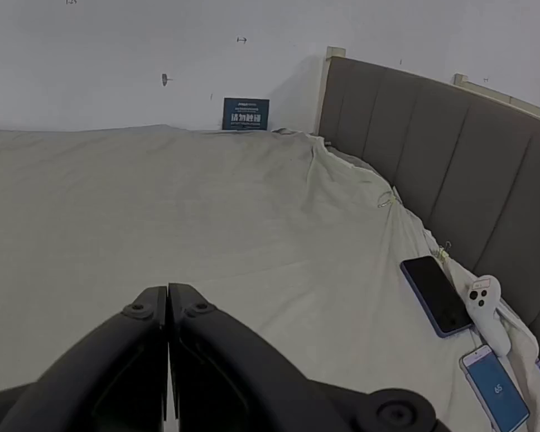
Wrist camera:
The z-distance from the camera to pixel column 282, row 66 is 110.2 cm.
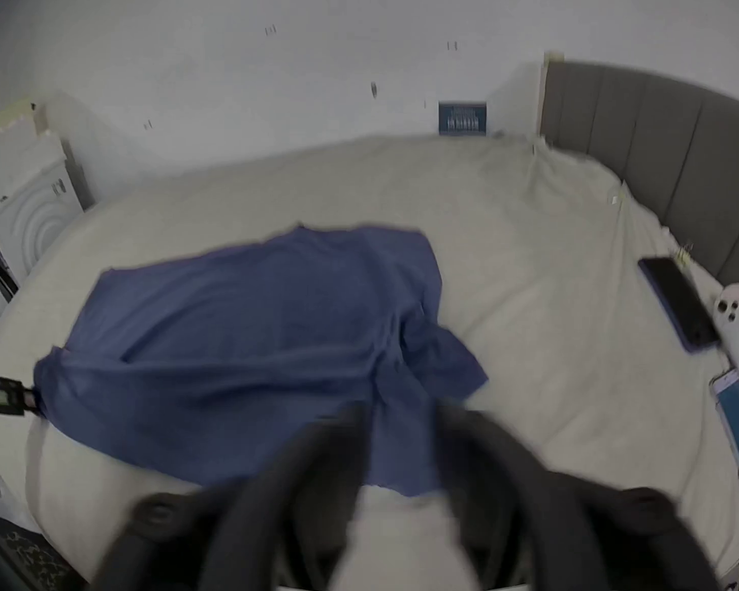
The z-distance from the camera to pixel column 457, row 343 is 26.0 cm.
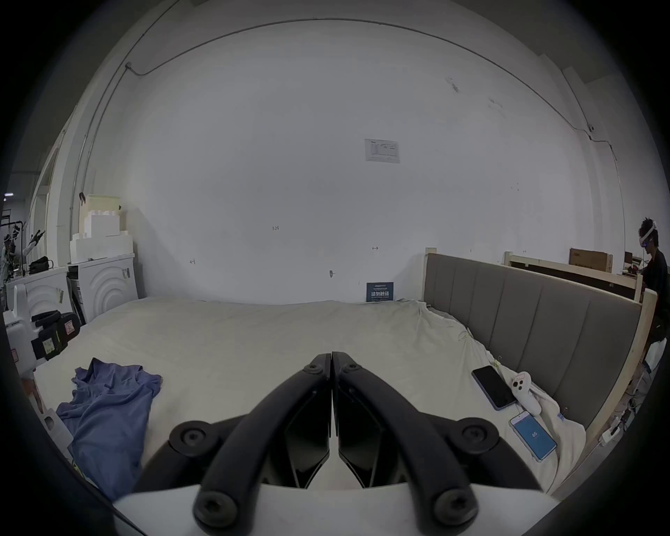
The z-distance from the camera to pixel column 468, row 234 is 120.7 cm.
